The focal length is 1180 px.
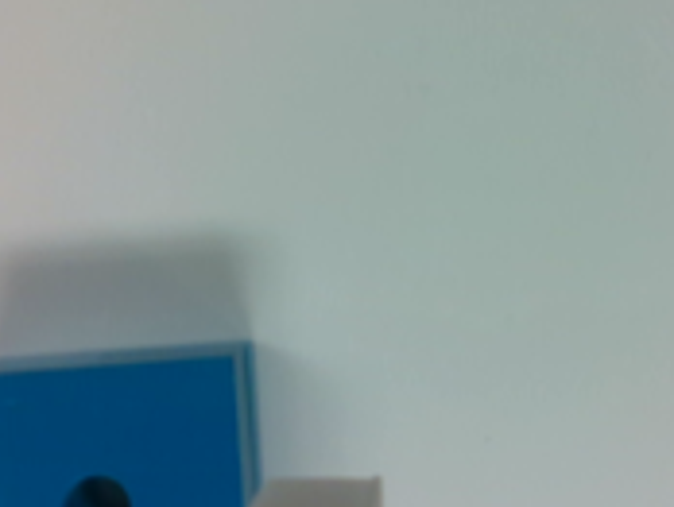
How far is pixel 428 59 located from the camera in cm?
30.8

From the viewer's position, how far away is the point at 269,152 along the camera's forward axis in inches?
12.30

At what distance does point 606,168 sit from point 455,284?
50mm

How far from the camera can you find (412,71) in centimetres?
30.8

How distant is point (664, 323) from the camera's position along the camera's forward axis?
0.307 m

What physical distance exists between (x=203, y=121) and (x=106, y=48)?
3.1cm

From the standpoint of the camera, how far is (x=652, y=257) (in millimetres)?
306

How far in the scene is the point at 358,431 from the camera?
0.314m

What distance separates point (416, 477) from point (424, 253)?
0.059 m

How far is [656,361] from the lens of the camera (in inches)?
12.10

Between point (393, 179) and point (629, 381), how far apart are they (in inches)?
3.21

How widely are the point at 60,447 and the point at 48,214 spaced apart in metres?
0.063

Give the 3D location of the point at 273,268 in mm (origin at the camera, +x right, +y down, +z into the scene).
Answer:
(-17, 4, 314)

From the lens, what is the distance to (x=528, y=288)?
309mm

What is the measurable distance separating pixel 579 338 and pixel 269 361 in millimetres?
82

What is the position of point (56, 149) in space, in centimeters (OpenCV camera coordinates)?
(-7.3, -2.7, 31.6)

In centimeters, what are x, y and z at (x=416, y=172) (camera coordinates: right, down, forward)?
(2.1, -2.1, 31.0)

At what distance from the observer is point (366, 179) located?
311mm
